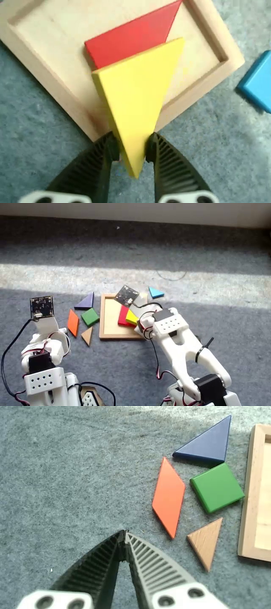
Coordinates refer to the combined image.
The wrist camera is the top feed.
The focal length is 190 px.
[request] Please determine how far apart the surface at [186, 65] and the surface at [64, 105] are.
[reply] Close to 3.5 inches.
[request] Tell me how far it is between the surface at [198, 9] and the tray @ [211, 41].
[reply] Approximately 0.9 inches.
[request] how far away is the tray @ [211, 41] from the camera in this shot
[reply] It's about 5.4 inches away.
